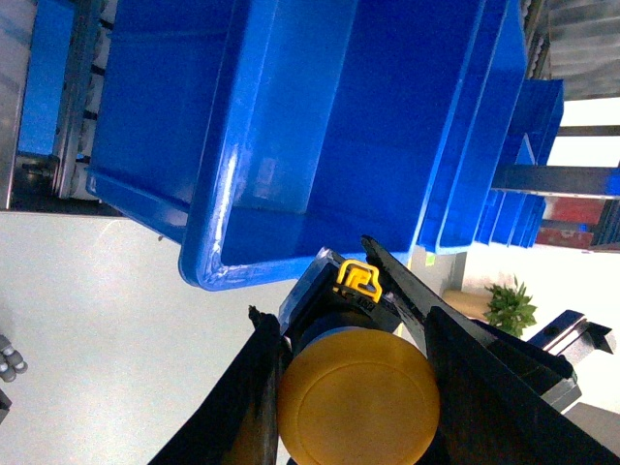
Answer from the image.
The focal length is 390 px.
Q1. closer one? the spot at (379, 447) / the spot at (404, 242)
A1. spot at (379, 447)

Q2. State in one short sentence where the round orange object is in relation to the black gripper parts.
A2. The round orange object is between the black gripper parts.

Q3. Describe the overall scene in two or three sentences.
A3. Glossy blue, open container-like shapes fill much of the upper part of the view, with a plain pale surface below them. The right side looks stretched and tilted, as if seen through a wide-angle lens.

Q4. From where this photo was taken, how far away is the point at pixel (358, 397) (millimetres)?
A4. 80

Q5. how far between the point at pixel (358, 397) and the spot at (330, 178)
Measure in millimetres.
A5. 495

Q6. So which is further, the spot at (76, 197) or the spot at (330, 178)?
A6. spot at (330, 178)

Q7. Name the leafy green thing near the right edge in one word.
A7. Plant

